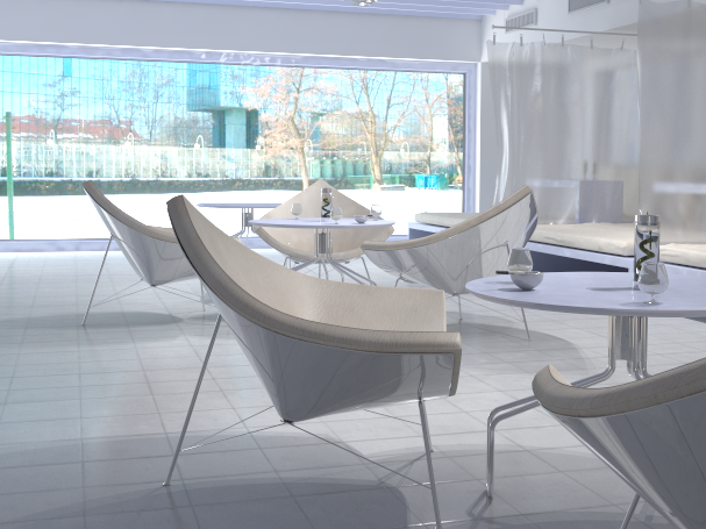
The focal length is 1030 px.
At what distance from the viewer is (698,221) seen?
6195 mm

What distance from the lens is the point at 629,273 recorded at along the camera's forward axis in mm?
2932

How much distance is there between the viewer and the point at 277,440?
3198 mm

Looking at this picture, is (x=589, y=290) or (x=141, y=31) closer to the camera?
(x=589, y=290)

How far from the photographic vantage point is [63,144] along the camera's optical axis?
11.7m

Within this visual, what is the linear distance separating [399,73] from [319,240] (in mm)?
7234

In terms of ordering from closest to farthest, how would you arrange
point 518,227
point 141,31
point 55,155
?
point 518,227 < point 141,31 < point 55,155

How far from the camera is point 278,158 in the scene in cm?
1234

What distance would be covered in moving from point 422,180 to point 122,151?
3.62 meters

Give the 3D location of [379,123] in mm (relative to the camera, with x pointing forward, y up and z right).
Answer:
(12627, 1732, 331)

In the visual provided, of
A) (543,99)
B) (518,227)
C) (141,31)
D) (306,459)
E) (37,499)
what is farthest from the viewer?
(141,31)

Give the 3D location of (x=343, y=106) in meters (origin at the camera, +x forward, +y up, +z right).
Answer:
(12.49, 1.92, -0.11)

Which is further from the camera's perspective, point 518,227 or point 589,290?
point 518,227

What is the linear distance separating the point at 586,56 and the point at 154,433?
6010mm

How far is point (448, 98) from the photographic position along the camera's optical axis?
12.8m

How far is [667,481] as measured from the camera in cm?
149

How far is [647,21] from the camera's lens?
235 inches

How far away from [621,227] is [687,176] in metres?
1.70

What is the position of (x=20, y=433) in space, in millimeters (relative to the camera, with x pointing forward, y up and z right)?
(3301, -520, -1028)

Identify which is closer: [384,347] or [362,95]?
[384,347]

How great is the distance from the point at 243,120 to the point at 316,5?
2170 millimetres

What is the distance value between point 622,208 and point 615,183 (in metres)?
0.22

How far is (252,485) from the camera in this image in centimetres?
275
